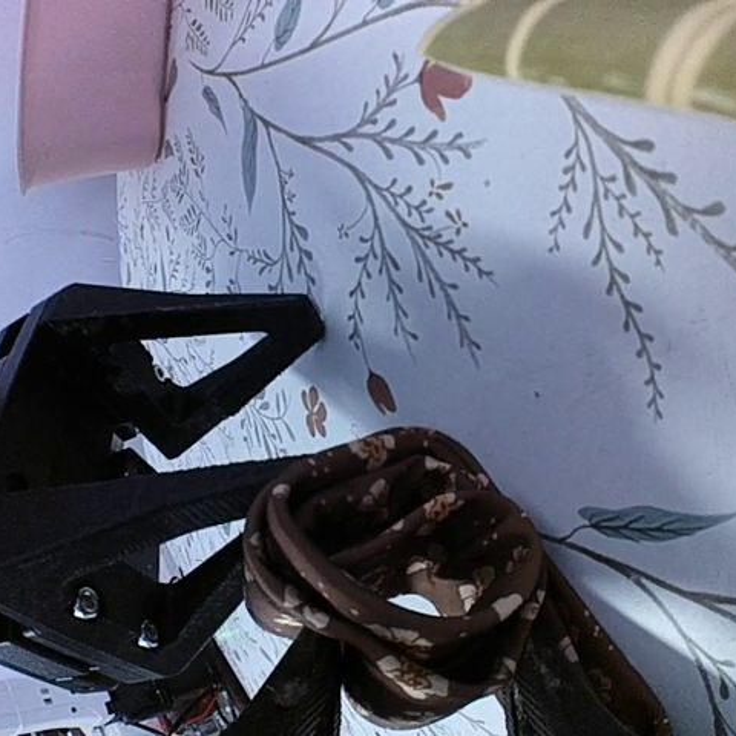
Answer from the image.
To face the fabric seen at (388, 514) head-on, the hand should translate 0.01 metres left and 0.02 metres up.
